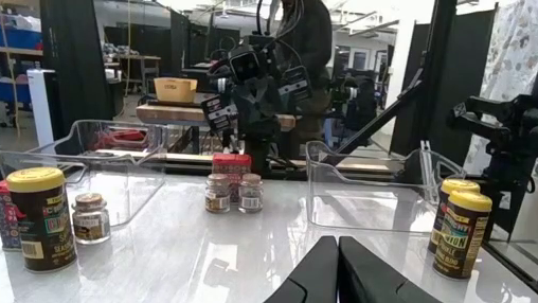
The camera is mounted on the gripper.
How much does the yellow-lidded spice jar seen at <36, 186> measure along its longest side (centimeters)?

approx. 11.3 centimeters

